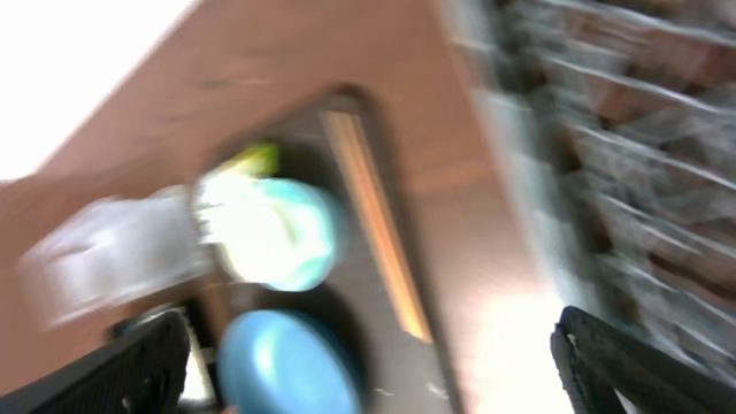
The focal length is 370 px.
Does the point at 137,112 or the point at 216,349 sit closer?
the point at 216,349

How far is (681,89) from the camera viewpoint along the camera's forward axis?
243mm

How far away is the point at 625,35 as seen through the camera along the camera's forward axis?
253mm

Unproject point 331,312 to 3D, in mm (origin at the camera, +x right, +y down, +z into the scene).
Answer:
(-38, 123, 430)

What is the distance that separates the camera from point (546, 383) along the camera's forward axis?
31.8cm

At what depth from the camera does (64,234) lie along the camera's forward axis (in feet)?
1.880

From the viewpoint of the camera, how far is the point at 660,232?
0.839 feet

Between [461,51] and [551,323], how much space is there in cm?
24.3

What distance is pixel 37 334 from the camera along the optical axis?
853 millimetres

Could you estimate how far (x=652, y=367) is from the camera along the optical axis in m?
0.063

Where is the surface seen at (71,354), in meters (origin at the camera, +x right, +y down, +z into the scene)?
(-0.688, 0.351, 0.868)

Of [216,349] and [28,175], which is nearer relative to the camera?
[216,349]

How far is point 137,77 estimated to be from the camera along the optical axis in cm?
58.4

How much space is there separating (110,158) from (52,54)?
0.197m

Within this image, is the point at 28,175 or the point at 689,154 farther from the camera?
the point at 28,175

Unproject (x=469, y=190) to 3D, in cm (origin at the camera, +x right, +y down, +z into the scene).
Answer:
(9.3, -1.3, 33.2)

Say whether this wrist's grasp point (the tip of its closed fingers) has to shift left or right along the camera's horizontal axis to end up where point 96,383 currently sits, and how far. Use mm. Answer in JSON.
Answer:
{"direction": "left", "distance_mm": 48}

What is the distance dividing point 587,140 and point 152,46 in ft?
1.926

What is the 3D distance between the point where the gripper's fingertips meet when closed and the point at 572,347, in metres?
0.049

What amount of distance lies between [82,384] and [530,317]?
1.065 ft

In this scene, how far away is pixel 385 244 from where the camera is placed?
0.381 m

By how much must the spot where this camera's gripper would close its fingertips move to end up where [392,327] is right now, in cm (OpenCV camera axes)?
(3.0, 9.2, 29.4)

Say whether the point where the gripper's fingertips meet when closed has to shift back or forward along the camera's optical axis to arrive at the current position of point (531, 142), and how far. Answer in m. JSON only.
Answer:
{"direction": "forward", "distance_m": 0.191}

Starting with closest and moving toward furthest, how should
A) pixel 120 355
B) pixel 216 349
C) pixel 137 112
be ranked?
pixel 120 355 → pixel 216 349 → pixel 137 112

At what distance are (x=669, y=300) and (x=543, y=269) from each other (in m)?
0.083

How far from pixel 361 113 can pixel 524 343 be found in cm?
26.1

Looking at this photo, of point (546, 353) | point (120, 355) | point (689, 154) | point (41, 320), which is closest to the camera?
point (120, 355)
